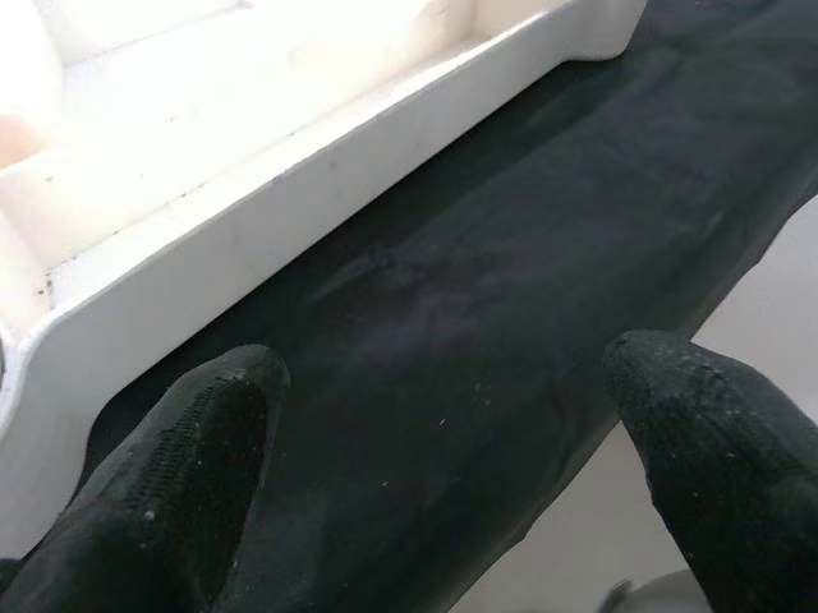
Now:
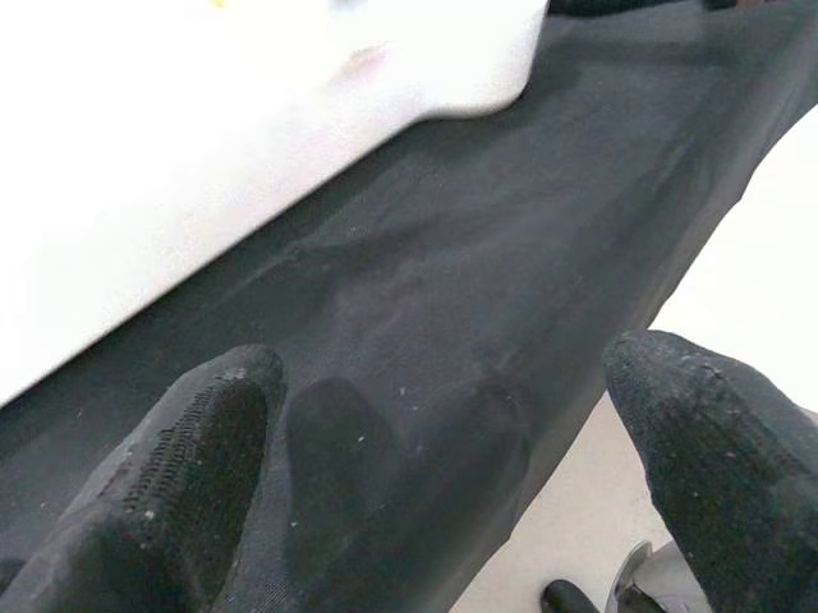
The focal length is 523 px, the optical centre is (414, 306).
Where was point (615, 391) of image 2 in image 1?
on the gripper
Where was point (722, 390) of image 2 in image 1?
on the gripper
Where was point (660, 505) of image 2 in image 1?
on the gripper
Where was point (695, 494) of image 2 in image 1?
on the gripper
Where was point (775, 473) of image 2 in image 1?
on the gripper
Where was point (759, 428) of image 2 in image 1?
on the gripper
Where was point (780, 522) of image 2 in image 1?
on the gripper
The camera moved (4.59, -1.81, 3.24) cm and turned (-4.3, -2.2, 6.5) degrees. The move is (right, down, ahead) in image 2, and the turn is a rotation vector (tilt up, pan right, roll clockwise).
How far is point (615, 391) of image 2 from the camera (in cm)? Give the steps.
In image 1: it moves with the camera, so can't triangulate
Depth ≈ 9.9 cm
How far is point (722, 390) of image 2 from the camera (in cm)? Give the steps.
In image 1: it moves with the camera, so can't triangulate
Depth ≈ 7.2 cm
